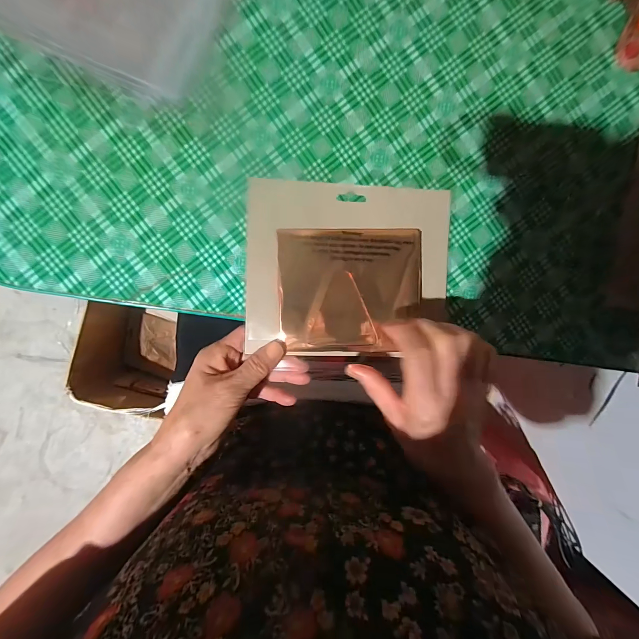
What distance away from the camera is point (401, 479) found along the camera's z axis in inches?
10.34

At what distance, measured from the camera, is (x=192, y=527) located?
0.648 feet

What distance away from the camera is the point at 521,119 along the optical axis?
309 mm

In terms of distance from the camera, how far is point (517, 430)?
757 mm

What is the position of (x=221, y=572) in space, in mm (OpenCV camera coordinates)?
(-53, 137, 172)

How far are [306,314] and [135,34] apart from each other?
28.6 centimetres

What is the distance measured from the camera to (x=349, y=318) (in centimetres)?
30.2

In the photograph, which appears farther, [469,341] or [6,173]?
[6,173]

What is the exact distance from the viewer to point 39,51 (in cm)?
26.9

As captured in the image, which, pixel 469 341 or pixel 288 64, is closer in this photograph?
pixel 469 341

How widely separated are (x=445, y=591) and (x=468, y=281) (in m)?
0.251

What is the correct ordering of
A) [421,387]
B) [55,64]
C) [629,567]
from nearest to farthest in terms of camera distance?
[421,387] < [55,64] < [629,567]

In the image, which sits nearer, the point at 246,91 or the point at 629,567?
the point at 246,91

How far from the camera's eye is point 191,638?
0.491 feet

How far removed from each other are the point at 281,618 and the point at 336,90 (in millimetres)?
389

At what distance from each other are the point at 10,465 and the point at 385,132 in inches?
52.88

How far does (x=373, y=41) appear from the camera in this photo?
0.293 meters

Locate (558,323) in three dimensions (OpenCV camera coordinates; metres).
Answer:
(0.248, 0.004, 0.329)

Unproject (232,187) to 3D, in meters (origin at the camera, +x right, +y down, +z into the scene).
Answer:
(-0.082, -0.123, 0.296)

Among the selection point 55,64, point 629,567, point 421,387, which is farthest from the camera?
point 629,567

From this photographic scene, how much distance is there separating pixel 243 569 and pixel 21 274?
30.8 centimetres

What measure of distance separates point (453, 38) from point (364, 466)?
403 mm

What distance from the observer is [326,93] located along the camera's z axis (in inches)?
11.56
